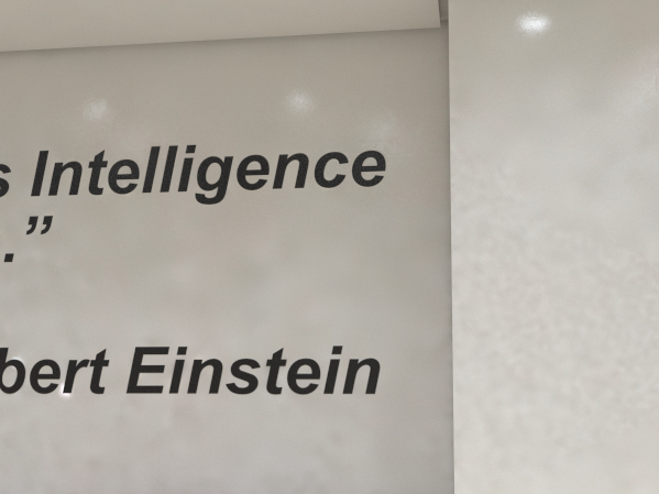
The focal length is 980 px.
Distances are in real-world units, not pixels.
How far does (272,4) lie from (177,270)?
1727 mm

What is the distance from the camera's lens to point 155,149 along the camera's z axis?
20.3 ft

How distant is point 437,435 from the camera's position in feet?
19.0

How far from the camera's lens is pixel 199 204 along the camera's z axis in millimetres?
6105

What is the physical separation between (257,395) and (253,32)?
2.21 m

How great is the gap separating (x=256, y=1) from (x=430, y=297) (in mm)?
1978

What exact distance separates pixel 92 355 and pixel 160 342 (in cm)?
45

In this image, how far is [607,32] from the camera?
499 cm

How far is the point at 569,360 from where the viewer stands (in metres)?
4.88

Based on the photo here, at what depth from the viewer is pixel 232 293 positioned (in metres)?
6.03

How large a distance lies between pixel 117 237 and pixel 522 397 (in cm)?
276

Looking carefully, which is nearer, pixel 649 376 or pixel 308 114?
pixel 649 376

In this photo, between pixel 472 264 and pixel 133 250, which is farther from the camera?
pixel 133 250

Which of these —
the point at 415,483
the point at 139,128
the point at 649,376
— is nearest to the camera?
the point at 649,376

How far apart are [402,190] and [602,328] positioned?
5.21 feet

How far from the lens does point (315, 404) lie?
19.4ft

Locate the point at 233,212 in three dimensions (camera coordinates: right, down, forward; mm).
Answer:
(-594, -210, 6069)

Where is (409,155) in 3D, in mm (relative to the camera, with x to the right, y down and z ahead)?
(485, -550, 5943)

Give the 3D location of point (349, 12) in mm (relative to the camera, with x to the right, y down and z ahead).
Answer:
(112, -1327, 5617)

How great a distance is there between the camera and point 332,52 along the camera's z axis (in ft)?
19.9

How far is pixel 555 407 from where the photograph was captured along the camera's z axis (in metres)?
4.88

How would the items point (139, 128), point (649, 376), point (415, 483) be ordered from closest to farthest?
1. point (649, 376)
2. point (415, 483)
3. point (139, 128)
